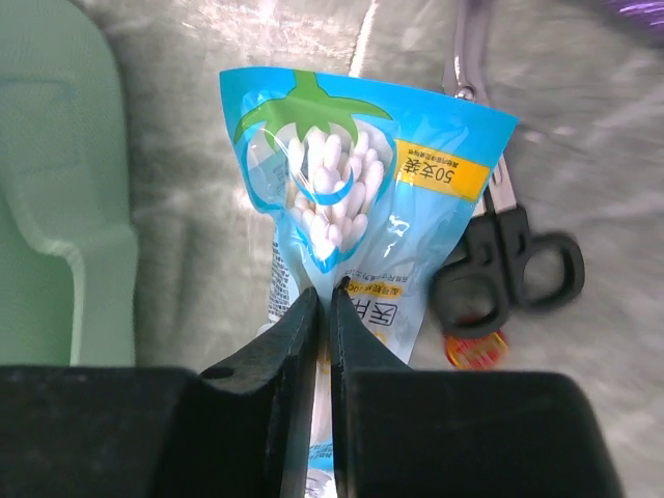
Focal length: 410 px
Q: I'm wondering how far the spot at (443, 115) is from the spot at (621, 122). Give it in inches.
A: 2.7
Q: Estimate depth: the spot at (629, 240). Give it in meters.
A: 0.157
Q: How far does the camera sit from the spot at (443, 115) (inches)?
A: 5.1
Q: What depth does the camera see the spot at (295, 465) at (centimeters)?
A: 6.6
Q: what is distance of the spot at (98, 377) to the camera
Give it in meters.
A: 0.033
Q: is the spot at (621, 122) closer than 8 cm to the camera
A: no
